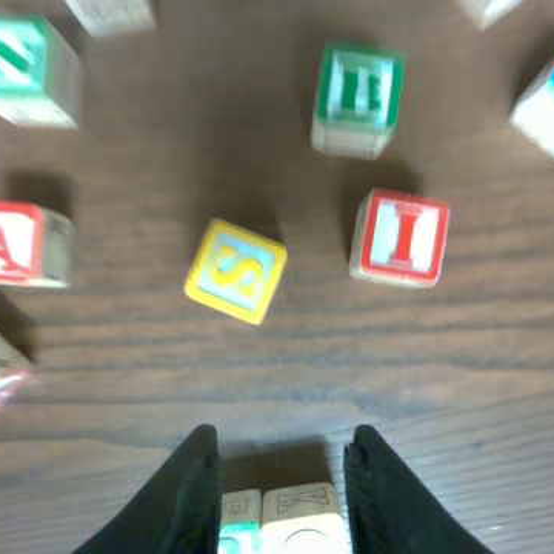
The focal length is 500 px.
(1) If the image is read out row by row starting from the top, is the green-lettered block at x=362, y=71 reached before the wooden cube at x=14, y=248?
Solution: yes
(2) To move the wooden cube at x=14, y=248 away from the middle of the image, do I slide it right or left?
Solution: left
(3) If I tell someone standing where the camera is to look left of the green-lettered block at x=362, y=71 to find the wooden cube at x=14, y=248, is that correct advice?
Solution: yes
